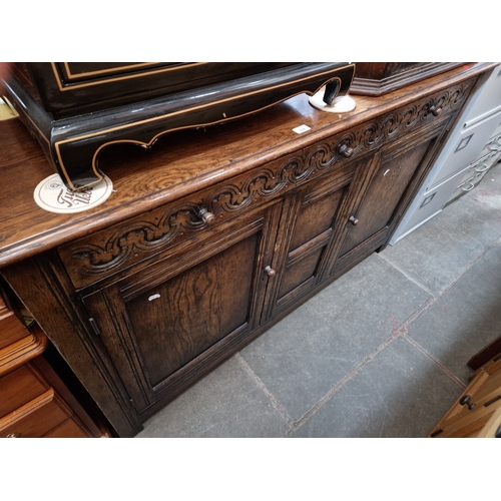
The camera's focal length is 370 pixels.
direct distance the carved scroll frieze at pixel (x=248, y=188)–the point at (x=37, y=373):
63.8 cm
more distant of the point at (x=102, y=261) / the carved scroll frieze at pixel (x=248, y=188):
The carved scroll frieze at pixel (x=248, y=188)
distance camera to the point at (x=37, y=373):
82.1 cm
farther item, the point at (x=44, y=197) vs the point at (x=96, y=314):
The point at (x=96, y=314)
3D distance between the point at (x=96, y=314) and the point at (x=102, y=261):
14.7 cm
